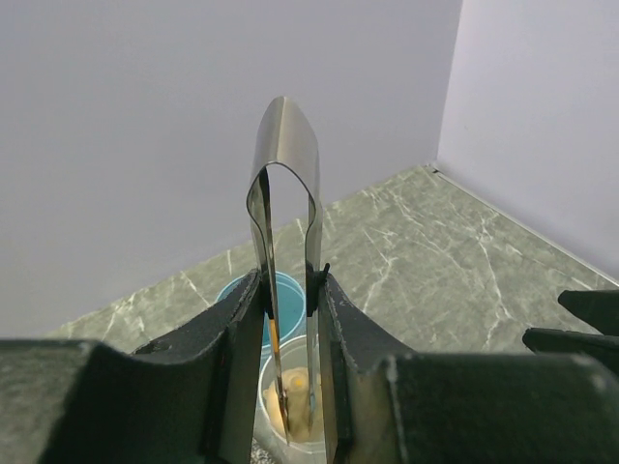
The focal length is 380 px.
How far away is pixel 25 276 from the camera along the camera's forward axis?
0.549 metres

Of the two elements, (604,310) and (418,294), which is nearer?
(604,310)

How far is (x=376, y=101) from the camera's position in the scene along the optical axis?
27.71 inches

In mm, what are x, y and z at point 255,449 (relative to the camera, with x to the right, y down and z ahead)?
(-61, 250, 435)

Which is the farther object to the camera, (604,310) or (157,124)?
(157,124)

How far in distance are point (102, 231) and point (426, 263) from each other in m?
0.525

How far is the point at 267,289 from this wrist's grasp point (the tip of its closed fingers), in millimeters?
17

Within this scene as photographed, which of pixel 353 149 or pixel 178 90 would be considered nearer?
pixel 178 90

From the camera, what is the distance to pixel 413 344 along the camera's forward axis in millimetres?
539

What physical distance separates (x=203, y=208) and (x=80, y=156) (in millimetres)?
199

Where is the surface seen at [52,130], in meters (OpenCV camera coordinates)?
(-0.319, -0.131, 0.468)

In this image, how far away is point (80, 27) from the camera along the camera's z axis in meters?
0.425

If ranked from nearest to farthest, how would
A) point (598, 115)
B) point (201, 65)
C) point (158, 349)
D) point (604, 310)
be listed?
point (158, 349), point (604, 310), point (201, 65), point (598, 115)

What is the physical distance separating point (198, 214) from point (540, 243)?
1.966ft

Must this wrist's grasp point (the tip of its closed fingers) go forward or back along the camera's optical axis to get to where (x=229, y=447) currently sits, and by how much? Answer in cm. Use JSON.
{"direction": "back", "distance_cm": 6.9}

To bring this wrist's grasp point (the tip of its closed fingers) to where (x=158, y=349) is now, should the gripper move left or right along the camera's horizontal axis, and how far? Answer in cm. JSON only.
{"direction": "left", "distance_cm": 2.3}

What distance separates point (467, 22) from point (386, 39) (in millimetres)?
171

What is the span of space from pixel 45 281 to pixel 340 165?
1.767ft

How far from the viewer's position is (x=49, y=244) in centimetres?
54.3

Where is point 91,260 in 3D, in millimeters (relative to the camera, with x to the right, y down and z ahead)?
(-339, 41, 588)

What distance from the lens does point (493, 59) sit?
0.665m

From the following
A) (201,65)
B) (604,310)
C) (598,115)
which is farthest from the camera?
(598,115)

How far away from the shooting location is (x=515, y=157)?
0.708 m

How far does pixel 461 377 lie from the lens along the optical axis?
1.28 inches

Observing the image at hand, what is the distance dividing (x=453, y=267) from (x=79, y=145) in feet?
1.936

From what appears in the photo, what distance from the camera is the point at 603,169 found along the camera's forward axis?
0.582m

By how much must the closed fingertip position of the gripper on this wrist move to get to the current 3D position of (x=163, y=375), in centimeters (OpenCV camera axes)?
(-1.2, -0.1, -10.4)
